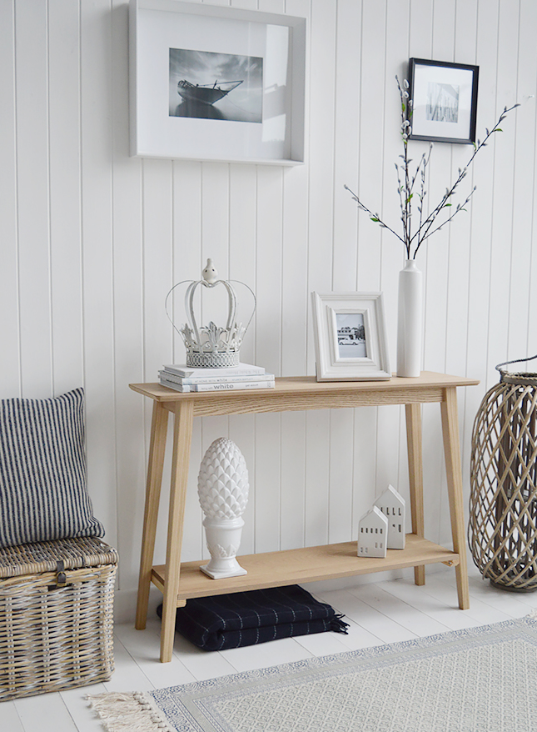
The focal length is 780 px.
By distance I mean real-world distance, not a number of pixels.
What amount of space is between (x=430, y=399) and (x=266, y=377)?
1.88ft

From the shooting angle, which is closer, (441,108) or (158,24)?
(158,24)

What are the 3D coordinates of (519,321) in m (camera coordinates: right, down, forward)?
(0.98, -0.17, 3.02)

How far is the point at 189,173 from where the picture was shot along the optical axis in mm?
2414

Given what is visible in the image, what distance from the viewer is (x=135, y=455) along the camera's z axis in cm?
243

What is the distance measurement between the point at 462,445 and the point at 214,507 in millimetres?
1140

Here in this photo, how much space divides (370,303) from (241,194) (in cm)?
54

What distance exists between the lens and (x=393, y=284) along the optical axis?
2.75 meters

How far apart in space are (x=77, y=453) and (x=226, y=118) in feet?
3.67

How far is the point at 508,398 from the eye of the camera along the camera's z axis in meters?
2.65

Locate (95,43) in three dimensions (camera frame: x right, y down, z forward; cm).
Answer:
(-50, -93, 226)

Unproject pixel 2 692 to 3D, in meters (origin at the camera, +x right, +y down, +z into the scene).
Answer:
(-0.66, 0.81, 1.94)

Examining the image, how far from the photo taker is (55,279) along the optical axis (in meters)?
2.28

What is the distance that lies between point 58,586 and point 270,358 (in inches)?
39.4

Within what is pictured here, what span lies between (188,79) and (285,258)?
2.06 feet

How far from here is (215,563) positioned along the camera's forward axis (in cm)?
231

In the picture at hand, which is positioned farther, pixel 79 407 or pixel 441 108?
pixel 441 108

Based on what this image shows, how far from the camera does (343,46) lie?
2584mm

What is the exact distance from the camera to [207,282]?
2258 millimetres

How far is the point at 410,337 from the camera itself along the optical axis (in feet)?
8.27
